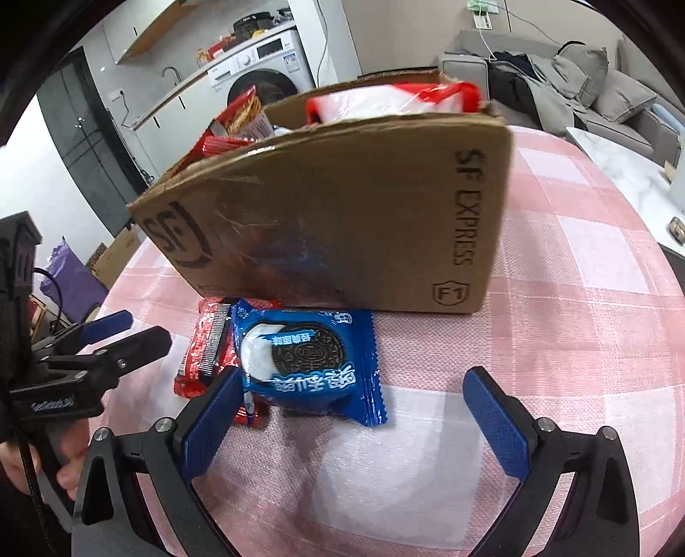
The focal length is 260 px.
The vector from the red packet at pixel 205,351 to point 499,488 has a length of 16.9 cm.
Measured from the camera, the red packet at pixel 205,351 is 13.0 cm away.
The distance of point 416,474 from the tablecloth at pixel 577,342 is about 11.7 cm.
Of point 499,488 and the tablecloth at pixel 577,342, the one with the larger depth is the tablecloth at pixel 577,342.
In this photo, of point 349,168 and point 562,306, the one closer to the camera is point 349,168.
